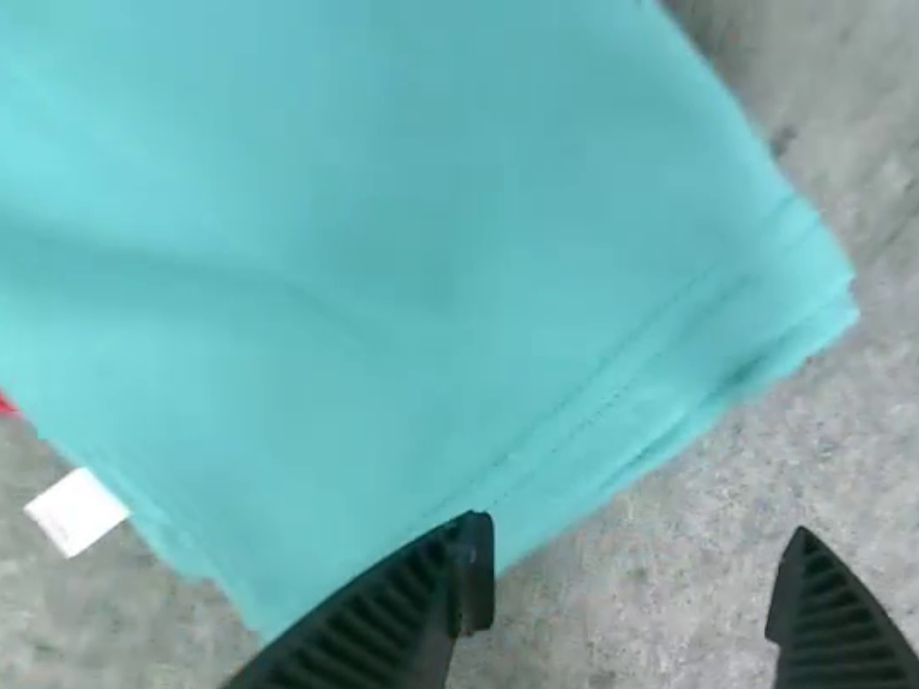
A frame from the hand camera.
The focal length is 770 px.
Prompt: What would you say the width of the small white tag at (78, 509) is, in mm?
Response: 16 millimetres

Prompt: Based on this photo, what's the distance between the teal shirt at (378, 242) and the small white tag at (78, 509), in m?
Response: 0.082 metres

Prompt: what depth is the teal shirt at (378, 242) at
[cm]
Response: 16.2 centimetres

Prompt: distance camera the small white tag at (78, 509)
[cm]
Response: 15.9 centimetres

